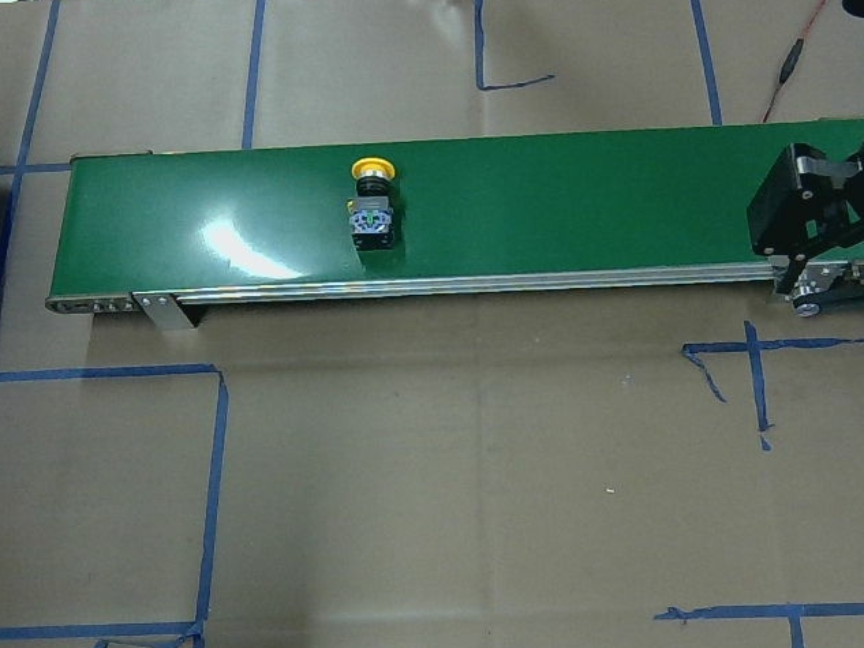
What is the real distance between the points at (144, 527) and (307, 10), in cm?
60.8
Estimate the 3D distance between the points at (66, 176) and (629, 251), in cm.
58.8
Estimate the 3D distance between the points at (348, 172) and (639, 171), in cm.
27.1
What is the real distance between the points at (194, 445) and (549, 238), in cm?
37.3
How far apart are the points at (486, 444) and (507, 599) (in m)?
0.138
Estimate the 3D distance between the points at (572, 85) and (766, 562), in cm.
52.7
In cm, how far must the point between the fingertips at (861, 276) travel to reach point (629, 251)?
31.2
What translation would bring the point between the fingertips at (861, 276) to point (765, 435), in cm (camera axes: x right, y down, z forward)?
3.6, 11.1, 29.1
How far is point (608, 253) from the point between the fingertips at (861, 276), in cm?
31.5
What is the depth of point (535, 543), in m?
0.809
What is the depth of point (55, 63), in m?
1.064
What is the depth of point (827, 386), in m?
0.859
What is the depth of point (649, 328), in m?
0.891
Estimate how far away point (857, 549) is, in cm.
79.6
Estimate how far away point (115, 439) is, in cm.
87.2
